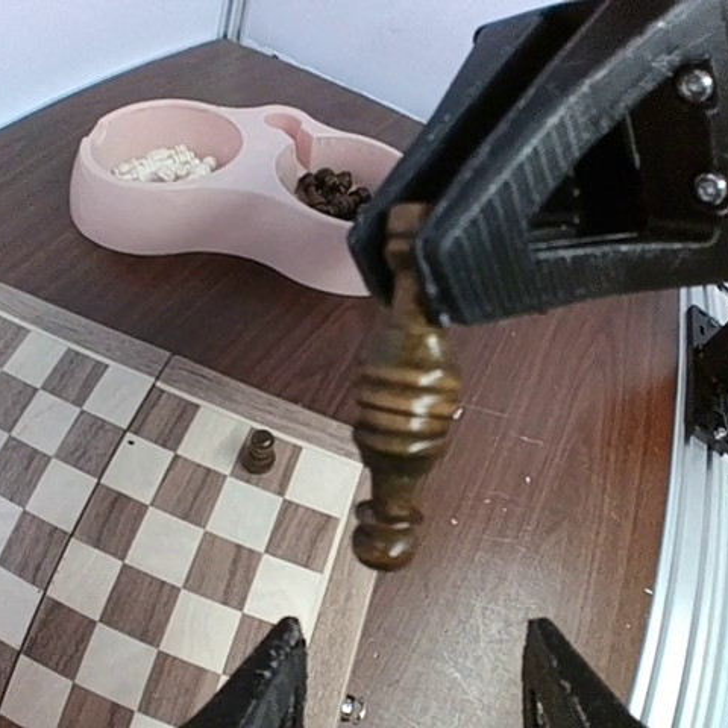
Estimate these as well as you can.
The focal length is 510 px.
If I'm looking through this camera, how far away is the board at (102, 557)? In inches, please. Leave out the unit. 7.6
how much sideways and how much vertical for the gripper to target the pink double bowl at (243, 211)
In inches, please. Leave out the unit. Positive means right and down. (-4.8, -2.2)
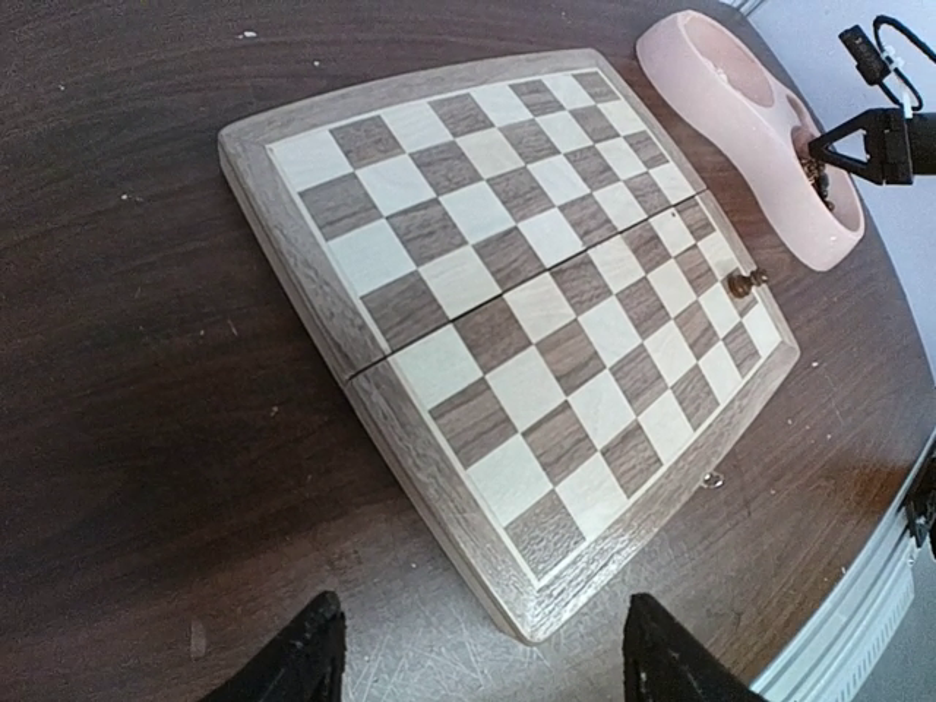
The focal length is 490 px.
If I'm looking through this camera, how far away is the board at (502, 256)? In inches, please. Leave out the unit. 9.3
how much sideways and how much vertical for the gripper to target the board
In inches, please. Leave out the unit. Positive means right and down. (0.3, -1.5)
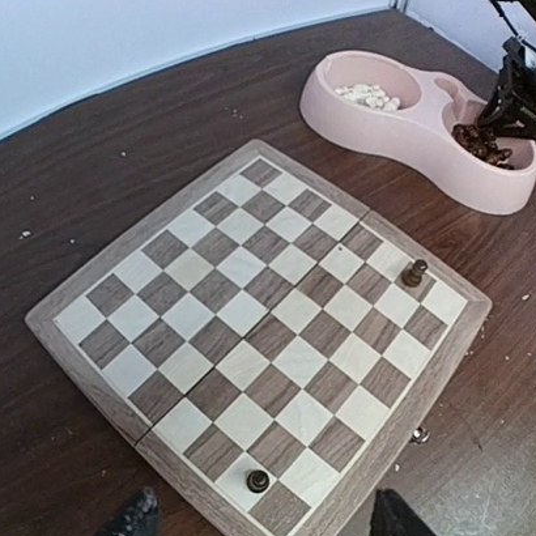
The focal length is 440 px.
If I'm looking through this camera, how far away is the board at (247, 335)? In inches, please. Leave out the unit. 13.0
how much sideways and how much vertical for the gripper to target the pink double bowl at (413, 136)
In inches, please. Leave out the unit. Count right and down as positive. (6.4, -2.0)
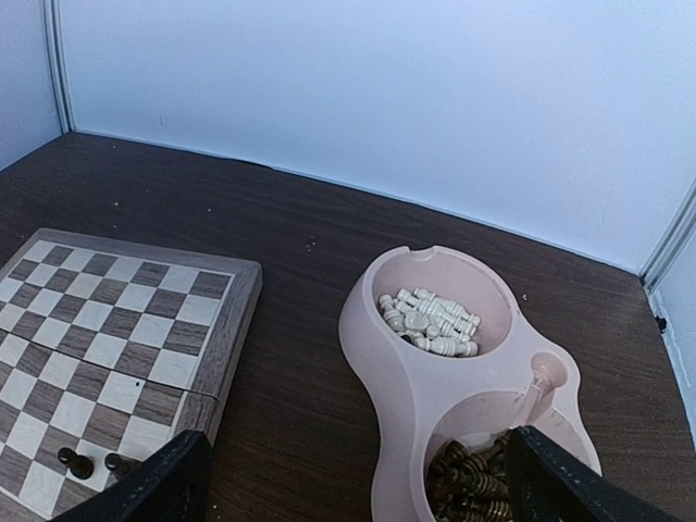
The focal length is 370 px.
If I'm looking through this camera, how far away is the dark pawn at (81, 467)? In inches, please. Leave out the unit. 6.1
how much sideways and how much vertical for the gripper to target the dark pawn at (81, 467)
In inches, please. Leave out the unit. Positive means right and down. (-6.5, 3.6)
